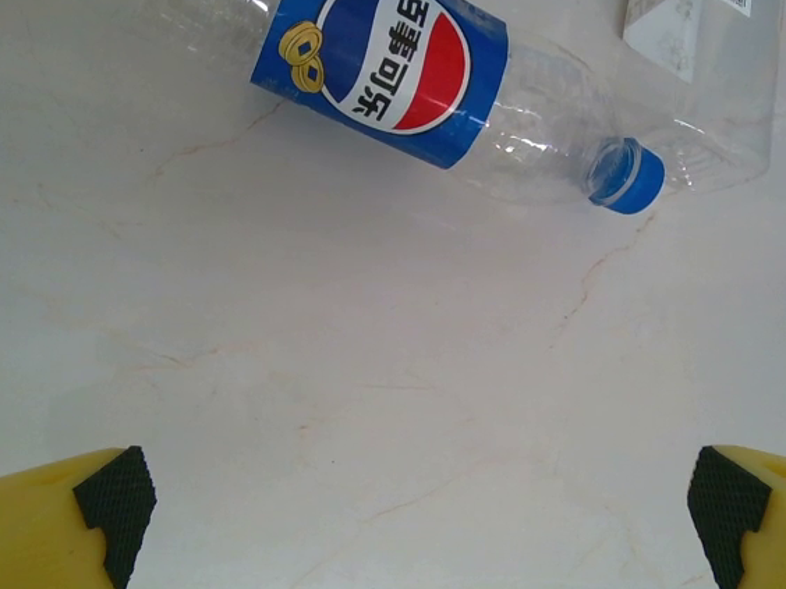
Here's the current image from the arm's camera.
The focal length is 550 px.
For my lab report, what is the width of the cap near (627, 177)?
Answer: 1.1 in
